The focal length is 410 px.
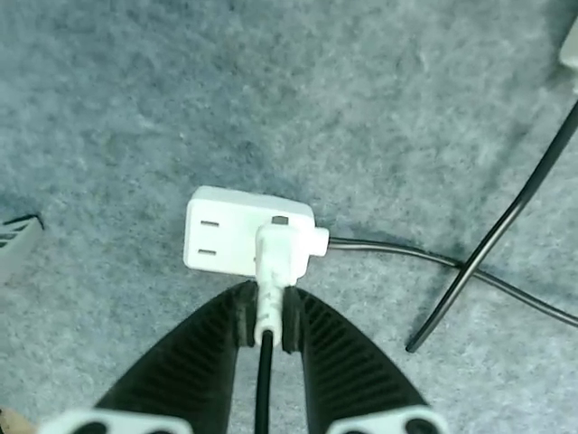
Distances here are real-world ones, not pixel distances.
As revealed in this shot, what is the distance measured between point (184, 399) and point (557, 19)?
163 millimetres

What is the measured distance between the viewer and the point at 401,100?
0.492 feet

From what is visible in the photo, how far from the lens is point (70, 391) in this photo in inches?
8.24

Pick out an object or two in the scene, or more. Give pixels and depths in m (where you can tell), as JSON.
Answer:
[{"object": "white two-prong plug", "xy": [282, 249], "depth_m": 0.136}, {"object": "white rectangular plastic outlet block", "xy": [217, 240], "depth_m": 0.152}, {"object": "thin black cord", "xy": [397, 251]}]

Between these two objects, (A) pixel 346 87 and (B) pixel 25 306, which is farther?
(B) pixel 25 306

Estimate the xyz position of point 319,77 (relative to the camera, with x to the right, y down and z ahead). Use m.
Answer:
(0.007, -0.051, 0.147)

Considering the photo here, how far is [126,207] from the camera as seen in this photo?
6.66 inches

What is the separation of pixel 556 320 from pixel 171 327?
0.179 m

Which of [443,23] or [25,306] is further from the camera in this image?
[25,306]

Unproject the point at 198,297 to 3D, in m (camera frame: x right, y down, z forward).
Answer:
(-0.046, 0.037, 0.186)

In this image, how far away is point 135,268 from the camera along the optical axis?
0.594ft

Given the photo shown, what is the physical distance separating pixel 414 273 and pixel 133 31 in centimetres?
14.5

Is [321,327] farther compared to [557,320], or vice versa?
[557,320]

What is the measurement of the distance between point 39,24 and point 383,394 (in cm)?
16.1

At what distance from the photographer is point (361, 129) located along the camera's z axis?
154 millimetres

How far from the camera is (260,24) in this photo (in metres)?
0.141

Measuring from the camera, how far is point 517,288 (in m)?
0.177

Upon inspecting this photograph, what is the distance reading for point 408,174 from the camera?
16.1 centimetres
